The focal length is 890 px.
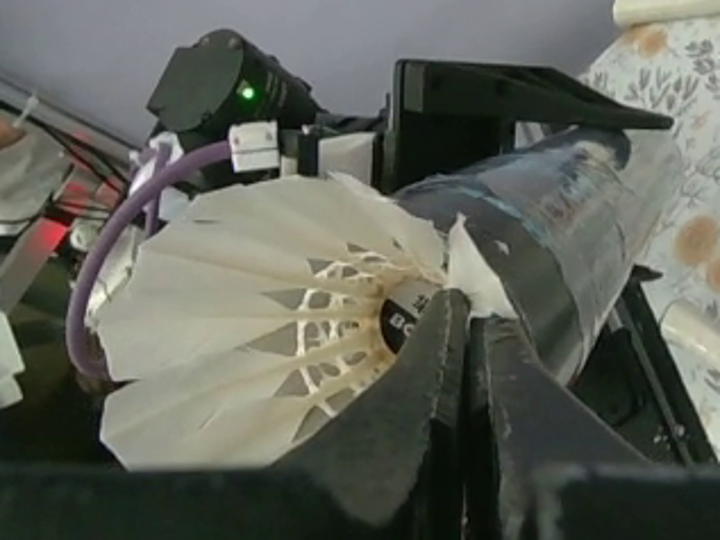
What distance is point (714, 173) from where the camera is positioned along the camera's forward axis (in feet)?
2.102

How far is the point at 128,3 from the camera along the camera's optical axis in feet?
2.624

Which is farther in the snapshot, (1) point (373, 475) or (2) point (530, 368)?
(2) point (530, 368)

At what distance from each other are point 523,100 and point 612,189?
9.3cm

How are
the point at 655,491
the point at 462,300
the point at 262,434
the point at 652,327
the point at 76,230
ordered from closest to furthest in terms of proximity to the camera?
the point at 655,491 → the point at 462,300 → the point at 262,434 → the point at 652,327 → the point at 76,230

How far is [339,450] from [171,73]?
38.6 cm

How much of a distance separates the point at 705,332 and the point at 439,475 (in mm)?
513

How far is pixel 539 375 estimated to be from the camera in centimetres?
10.0

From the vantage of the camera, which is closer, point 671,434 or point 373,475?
point 373,475

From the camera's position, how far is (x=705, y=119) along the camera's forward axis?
67.2cm

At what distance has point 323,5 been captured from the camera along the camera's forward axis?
814 mm

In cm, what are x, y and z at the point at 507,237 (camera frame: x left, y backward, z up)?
(-3.6, -21.5, 0.8)

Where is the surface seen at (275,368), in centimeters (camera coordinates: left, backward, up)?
(1.5, -17.1, -1.8)

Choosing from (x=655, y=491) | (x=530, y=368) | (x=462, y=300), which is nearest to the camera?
(x=655, y=491)

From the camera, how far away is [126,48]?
832 mm

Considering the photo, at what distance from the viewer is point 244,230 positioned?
0.563 feet

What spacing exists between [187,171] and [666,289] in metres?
0.399

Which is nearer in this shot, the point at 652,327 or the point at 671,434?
the point at 671,434

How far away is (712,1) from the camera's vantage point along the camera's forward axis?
2.266 feet

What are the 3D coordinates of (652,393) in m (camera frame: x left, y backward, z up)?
(-0.203, -0.605, -0.086)

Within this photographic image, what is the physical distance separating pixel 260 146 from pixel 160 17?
20.11 inches

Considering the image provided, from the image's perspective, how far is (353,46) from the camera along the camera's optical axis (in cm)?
84.5

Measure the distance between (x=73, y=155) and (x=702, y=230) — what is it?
59.0 cm
